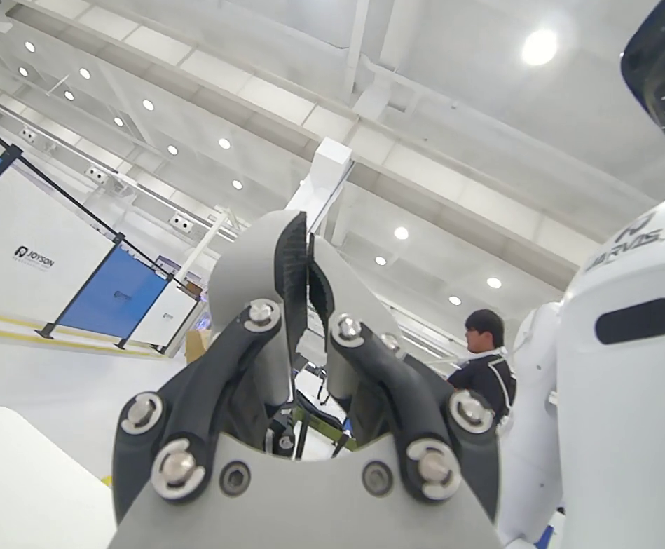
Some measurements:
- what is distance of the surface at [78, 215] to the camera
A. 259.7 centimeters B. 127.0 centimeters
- A
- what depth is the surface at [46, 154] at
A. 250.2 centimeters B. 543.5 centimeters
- B
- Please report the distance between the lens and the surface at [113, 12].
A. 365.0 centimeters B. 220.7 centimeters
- A
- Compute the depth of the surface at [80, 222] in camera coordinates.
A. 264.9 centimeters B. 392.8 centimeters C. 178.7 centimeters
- A
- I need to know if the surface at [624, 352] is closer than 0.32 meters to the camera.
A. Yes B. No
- A
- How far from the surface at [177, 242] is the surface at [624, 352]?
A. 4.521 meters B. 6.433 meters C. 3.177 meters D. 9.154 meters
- B
